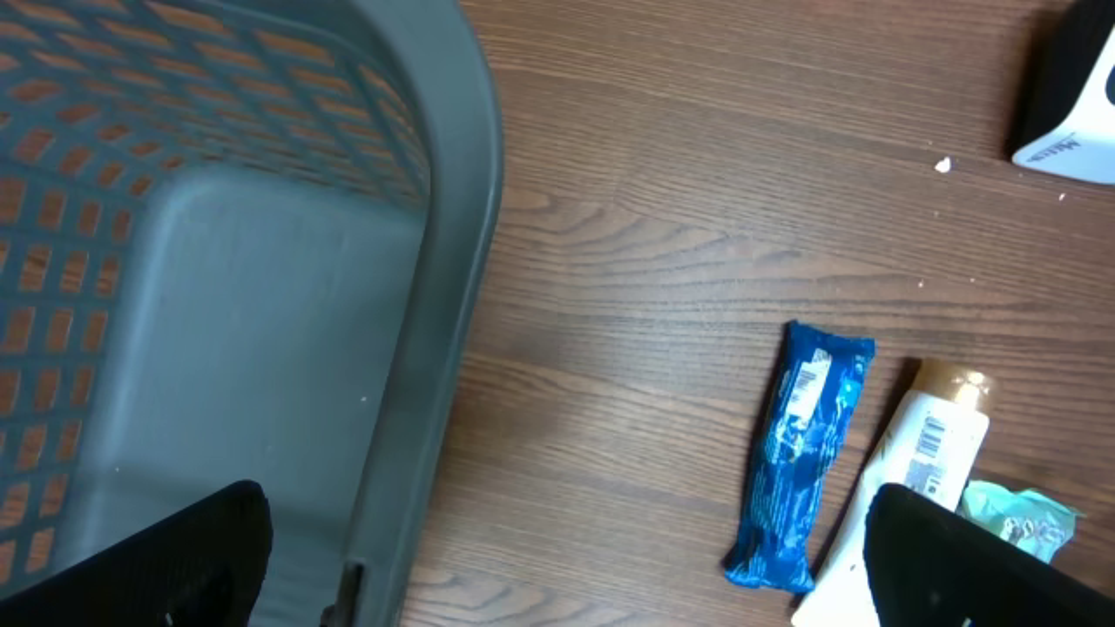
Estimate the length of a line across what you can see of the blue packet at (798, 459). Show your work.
Actual size ~ 17.9 cm
Endpoints: (765, 586), (831, 335)
Size in the image = sqrt((831 - 765)**2 + (586 - 335)**2) = 260 px
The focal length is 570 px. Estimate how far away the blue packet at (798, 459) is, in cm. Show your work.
Depth = focal length * actual size / size in the image = 570 * 17.9 / 260 = 39.2 cm
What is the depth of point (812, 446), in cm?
38.0
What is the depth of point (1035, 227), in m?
0.41
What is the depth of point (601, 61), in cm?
41.6
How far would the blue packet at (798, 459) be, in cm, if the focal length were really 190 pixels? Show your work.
Depth = focal length * actual size / size in the image = 190 * 17.9 / 260 = 13.1 cm
